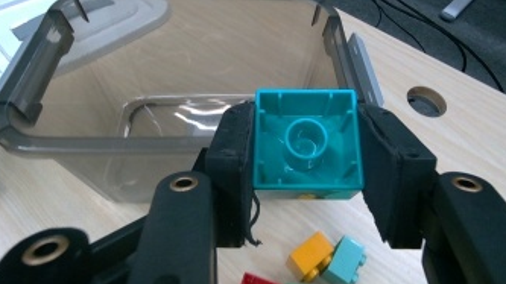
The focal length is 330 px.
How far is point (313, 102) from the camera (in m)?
0.10
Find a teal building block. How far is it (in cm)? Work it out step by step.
Position in the image: (339, 275)
Edge pixels: (333, 257), (357, 269)
Size in the image = √((357 − 333)² + (269 − 257)²) = 27 px
Real size ≈ 2.0 cm
Distance from the camera = focal length × real size ÷ size in the image = 330 × 2.0 ÷ 27 = 24.4 cm
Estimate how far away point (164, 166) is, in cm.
23.5
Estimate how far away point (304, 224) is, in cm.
30.3
